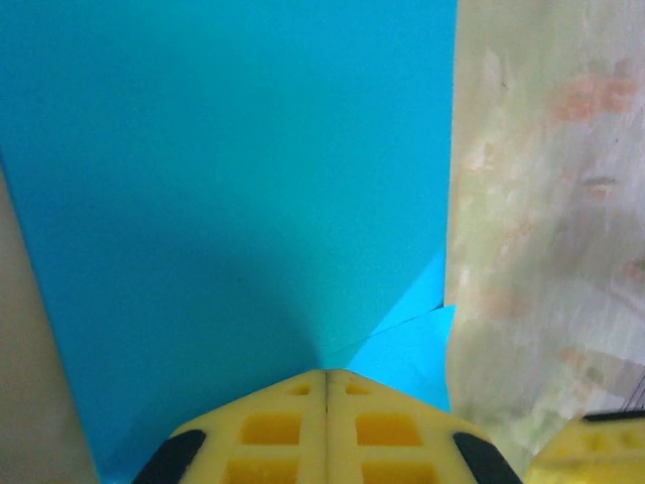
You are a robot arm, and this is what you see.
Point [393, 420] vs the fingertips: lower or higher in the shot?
Lower
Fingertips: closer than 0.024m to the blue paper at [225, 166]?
No
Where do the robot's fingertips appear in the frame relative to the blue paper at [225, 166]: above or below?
Below
